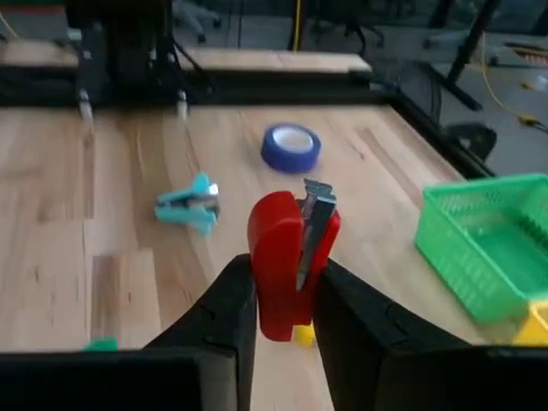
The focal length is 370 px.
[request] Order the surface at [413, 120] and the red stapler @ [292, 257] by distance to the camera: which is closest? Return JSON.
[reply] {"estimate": "red stapler @ [292, 257]"}
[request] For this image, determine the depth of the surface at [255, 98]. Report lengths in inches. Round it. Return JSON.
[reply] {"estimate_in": 19}
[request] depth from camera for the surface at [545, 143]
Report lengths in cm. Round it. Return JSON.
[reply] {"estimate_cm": 269}
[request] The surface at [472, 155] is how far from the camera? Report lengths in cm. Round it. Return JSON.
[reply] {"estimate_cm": 46}
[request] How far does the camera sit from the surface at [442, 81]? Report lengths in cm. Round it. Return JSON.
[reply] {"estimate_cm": 324}
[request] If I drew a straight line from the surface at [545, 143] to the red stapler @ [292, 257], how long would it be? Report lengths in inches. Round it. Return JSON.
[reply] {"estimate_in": 128}
